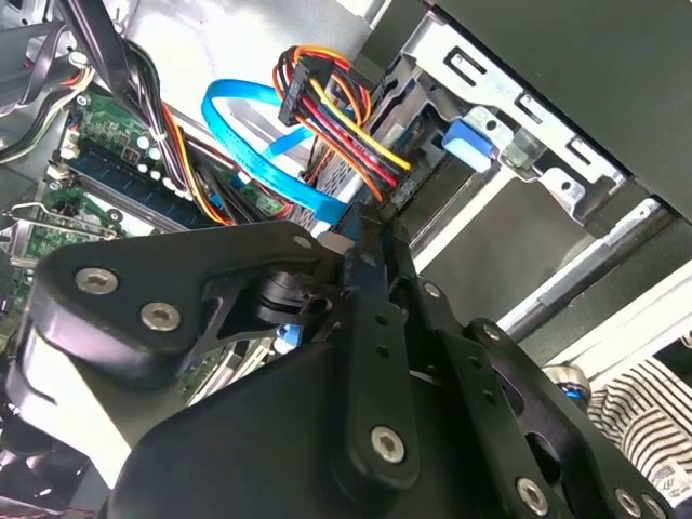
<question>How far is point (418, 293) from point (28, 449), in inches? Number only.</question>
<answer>13.1</answer>
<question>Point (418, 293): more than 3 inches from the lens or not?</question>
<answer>yes</answer>
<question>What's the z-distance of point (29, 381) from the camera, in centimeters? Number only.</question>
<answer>7.2</answer>
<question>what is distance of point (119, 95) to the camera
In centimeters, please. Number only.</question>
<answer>20.3</answer>
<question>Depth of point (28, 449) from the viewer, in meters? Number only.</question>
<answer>0.304</answer>
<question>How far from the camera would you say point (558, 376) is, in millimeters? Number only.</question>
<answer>421</answer>
